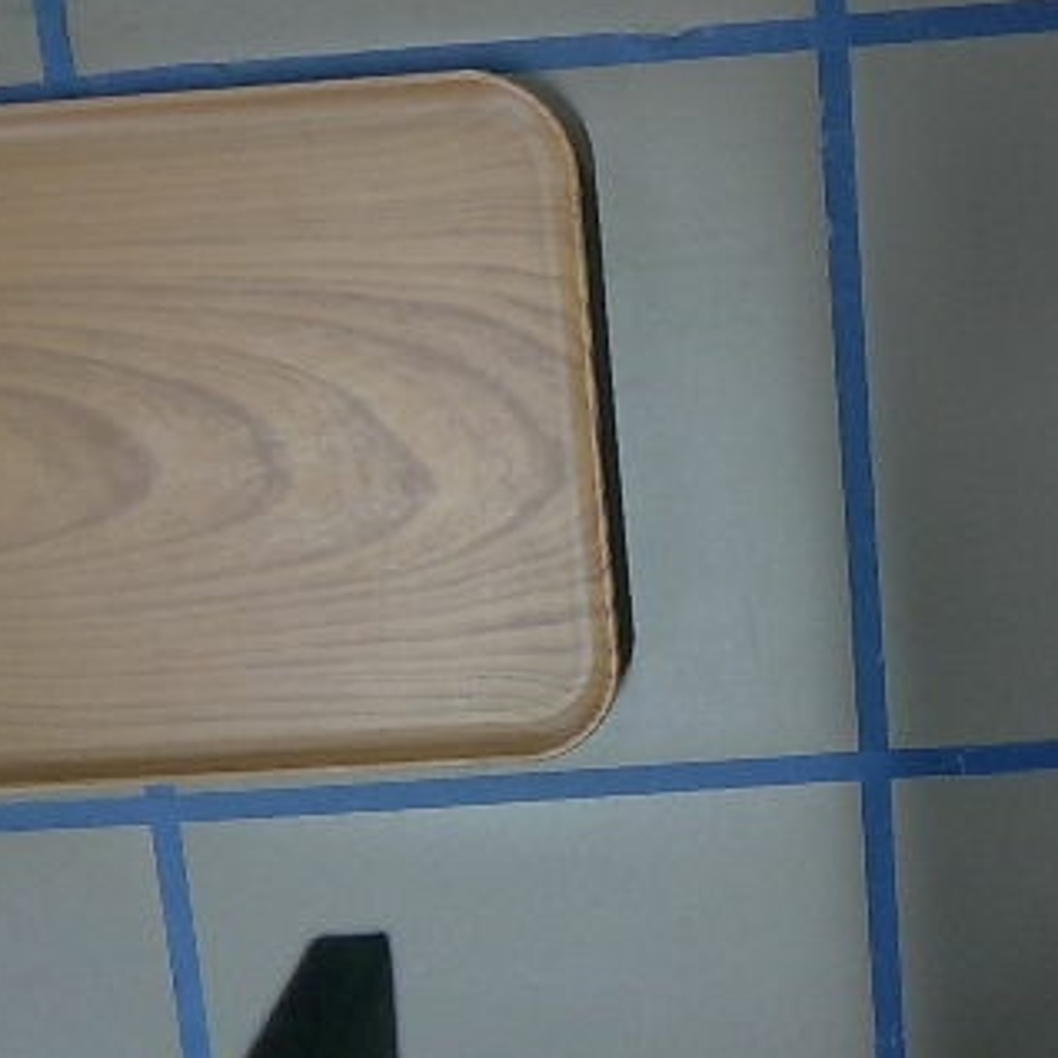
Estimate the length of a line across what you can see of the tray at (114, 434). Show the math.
Real size ≈ 22.0 cm
Edges: (109, 102), (154, 772)
Apparent size = √((154 − 109)² + (772 − 102)²) = 672 px
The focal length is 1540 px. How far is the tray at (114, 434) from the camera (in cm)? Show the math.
Distance = focal length × real size ÷ apparent size = 1540 × 22.0 ÷ 672 = 50.4 cm
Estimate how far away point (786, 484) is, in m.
0.495
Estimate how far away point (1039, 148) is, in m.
0.475
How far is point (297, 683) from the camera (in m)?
0.508
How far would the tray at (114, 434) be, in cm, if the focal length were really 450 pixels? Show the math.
Distance = focal length × real size ÷ apparent size = 450 × 22.0 ÷ 672 = 14.7 cm
